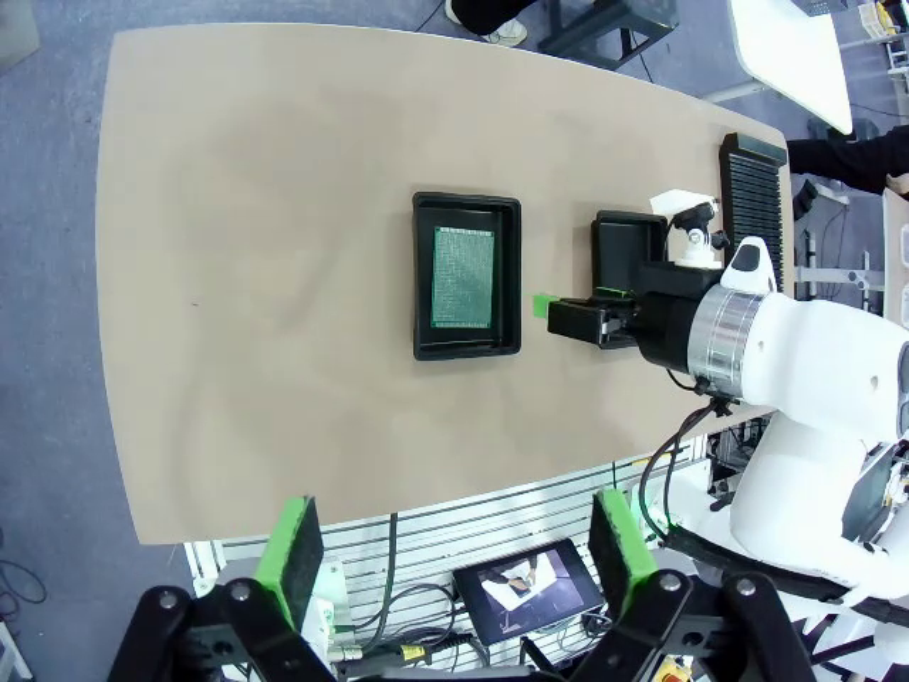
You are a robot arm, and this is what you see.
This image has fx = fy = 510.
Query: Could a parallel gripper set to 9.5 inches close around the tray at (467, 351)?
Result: yes
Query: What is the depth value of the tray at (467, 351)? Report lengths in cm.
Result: 60.1 centimeters
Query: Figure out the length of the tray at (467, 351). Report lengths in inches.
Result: 7.5 inches
